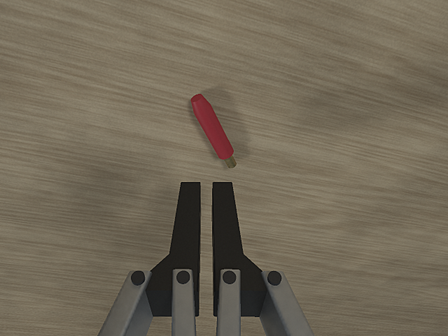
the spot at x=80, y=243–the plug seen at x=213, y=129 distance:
16.1cm
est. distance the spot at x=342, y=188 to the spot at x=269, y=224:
5.9cm
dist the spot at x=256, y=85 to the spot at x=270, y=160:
5.3cm
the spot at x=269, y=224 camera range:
23.5cm
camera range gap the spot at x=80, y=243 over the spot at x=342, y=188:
3.3cm
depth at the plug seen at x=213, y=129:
15.7cm
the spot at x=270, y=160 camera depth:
18.8cm
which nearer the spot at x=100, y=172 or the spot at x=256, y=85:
the spot at x=256, y=85
